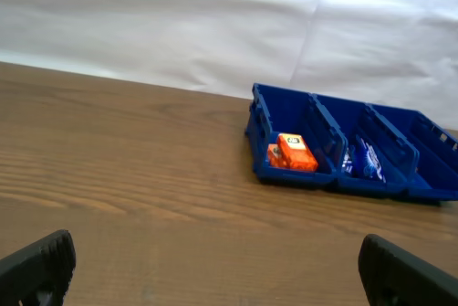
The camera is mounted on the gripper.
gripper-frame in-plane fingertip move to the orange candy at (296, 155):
right by 3.7 inches / down by 4.4 inches
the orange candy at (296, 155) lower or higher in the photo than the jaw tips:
higher
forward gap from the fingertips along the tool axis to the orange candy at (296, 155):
10.7 inches
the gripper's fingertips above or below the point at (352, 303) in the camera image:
above
